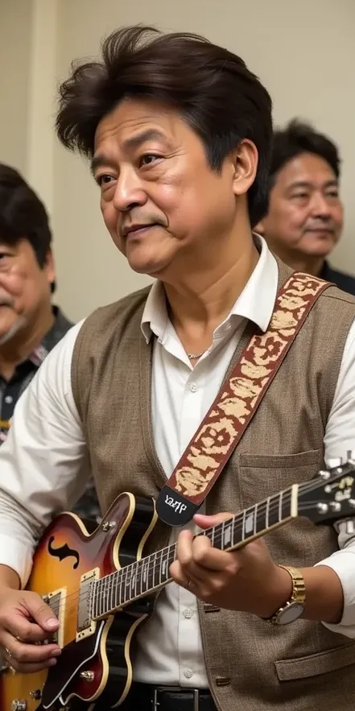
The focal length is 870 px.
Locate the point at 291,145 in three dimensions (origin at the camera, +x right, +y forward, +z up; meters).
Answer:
(0.34, 2.59, 0.63)

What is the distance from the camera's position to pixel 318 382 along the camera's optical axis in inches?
51.2

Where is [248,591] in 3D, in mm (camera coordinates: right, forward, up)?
(88, 1072, -292)

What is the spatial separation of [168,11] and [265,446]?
187 centimetres

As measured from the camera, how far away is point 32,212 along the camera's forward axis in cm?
224

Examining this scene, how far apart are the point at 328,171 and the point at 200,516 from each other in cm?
168

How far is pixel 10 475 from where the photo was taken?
1641mm

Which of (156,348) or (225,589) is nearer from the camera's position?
(225,589)

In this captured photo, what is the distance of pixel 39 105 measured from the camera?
2989mm

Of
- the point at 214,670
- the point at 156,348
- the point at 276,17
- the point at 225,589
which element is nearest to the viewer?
the point at 225,589

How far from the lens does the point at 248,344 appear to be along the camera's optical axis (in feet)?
4.57

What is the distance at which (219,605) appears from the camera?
1.14 meters

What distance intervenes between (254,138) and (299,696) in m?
0.91

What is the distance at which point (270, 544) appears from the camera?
1.29m

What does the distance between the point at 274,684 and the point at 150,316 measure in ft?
2.08

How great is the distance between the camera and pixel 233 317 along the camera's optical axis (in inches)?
55.3

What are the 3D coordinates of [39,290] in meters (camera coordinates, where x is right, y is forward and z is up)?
(-0.35, 2.23, 0.17)

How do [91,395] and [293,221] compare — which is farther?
[293,221]

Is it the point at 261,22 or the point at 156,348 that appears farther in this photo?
the point at 261,22

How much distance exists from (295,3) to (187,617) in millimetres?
1809

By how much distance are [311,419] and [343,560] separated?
214 mm

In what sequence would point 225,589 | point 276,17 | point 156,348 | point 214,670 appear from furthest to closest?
point 276,17 → point 156,348 → point 214,670 → point 225,589

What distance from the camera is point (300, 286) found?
56.3 inches
